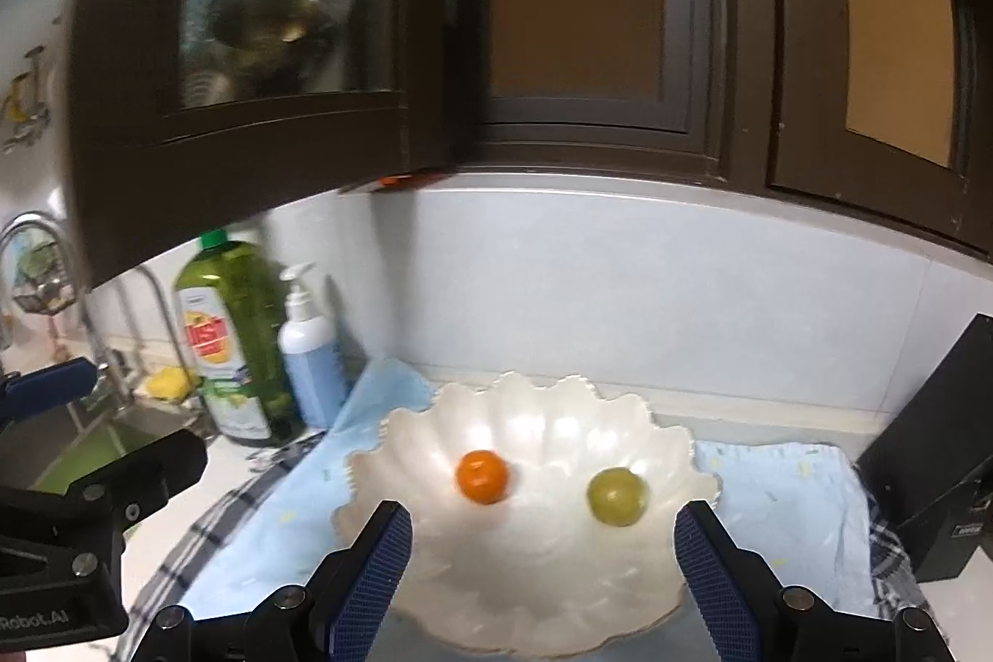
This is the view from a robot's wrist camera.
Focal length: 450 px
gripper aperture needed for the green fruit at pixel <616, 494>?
2 in.

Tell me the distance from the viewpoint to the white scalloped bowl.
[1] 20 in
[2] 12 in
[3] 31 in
2

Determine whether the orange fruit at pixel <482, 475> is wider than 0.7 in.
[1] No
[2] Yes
2

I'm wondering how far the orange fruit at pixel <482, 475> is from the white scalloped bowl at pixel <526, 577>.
4 in.

